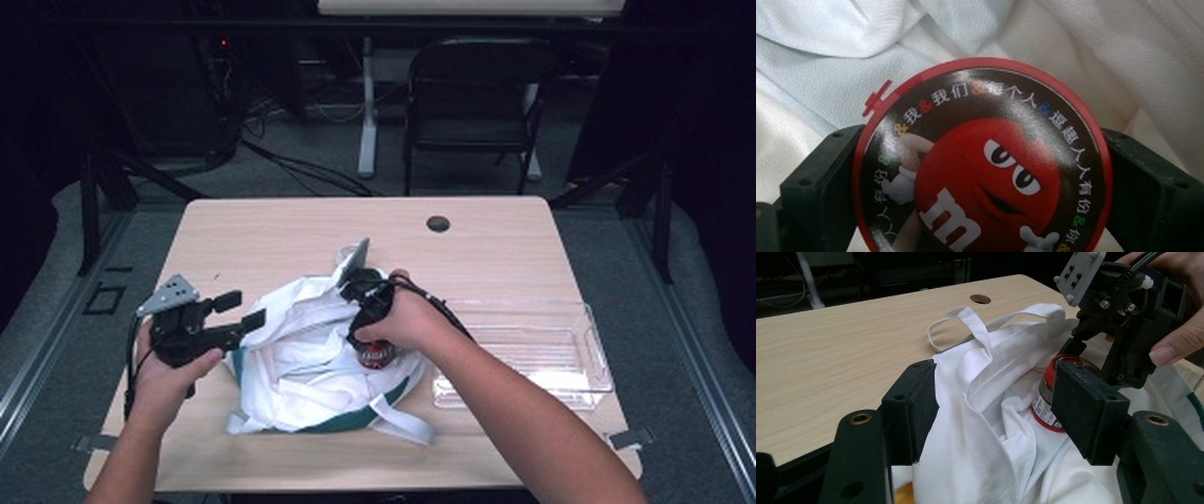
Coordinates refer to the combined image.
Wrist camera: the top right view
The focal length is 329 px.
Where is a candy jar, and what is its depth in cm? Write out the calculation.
Location: (981, 181)
Edge pixels: (853, 180), (1109, 180)
Size in pixels = 1109 - 853 = 256 px
Actual size ≈ 5.4 cm
Depth = focal length * actual size / size in pixels = 329 * 5.4 / 256 = 6.9 cm
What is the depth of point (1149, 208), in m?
0.068
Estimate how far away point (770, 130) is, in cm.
15.3
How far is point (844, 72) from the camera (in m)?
0.136
